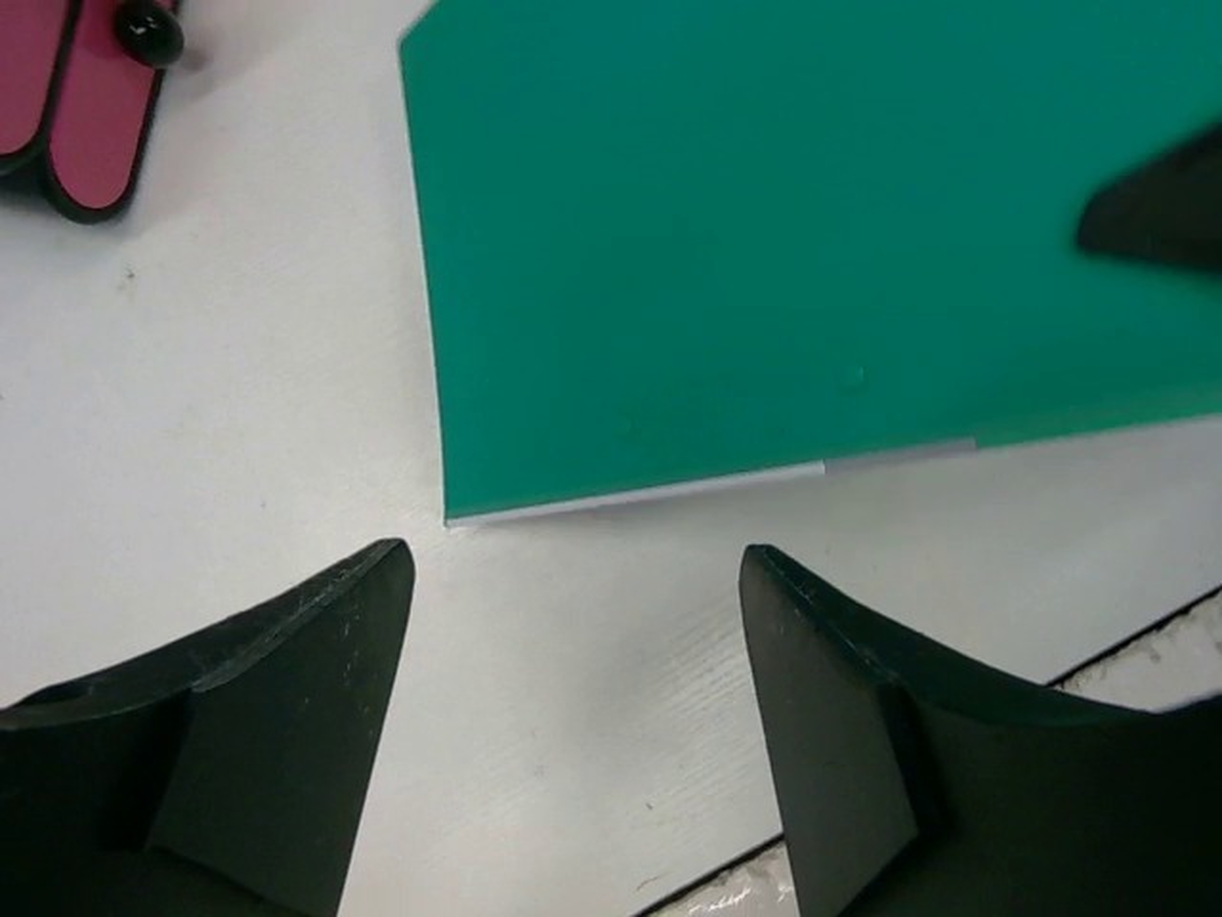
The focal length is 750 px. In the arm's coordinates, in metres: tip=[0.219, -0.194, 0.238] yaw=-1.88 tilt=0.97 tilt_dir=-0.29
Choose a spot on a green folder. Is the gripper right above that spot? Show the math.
Green folder: at (739, 237)
Going straight down, the gripper lands at: (603, 545)
Gap right in the image ≈ 0.045 m
Gap up in the image ≈ 0.094 m
Image right, in the arm's axes = (cos(yaw), sin(yaw)) = (cos(-1.88), sin(-1.88)) = (-0.304, -0.953)
Image up, in the arm's axes = (-sin(yaw), cos(yaw)) = (0.953, -0.304)
Move = gap right × image right + gap up × image up = 0.045 × (-0.304, -0.953) + 0.094 × (0.953, -0.304) = (0.076, -0.071) m
Target = tip + move = (0.219, -0.194) + (0.076, -0.071) = (0.295, -0.265) m
Length of the move = √(0.076² + (-0.071)²) = 0.104 m
Lined up (within 0.02 m)? 0.104 ≥ 0.02, so no
